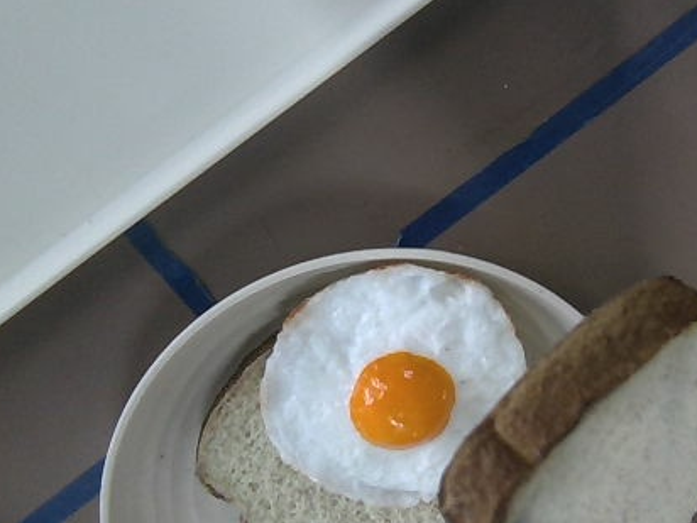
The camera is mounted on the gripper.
**What's the camera's distance to the surface at <420, 154>?**
About 272 mm.

**Of the two, the bread @ <604, 447> and the plate @ <149, 515>, which is closest to the camera?**
The bread.

**Is the camera more than 100 mm away from the fried egg @ <403, 396>?**
Yes.

